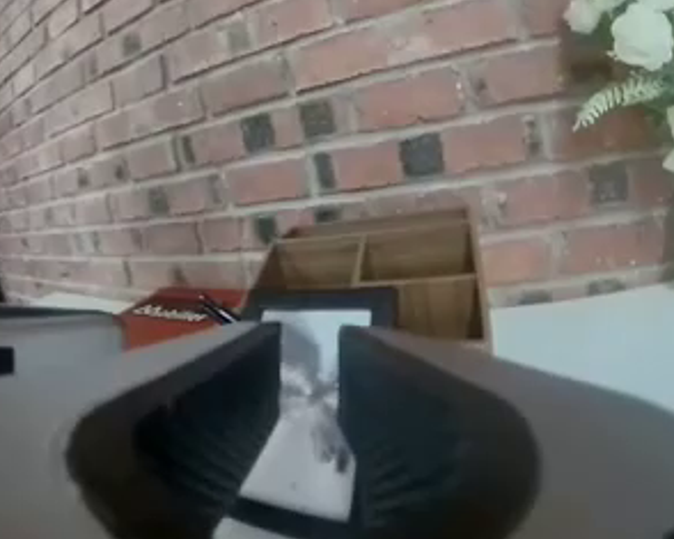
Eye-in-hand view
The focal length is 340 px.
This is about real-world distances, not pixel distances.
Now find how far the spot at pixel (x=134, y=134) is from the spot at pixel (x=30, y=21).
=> ~403 mm
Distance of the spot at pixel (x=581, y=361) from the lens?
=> ~254 mm
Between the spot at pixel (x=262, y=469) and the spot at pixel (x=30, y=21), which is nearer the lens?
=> the spot at pixel (x=262, y=469)
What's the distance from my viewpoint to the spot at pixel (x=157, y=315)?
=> ~409 mm
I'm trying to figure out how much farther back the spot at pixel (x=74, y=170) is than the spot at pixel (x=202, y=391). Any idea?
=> ~410 mm
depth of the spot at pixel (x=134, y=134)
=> ~419 mm
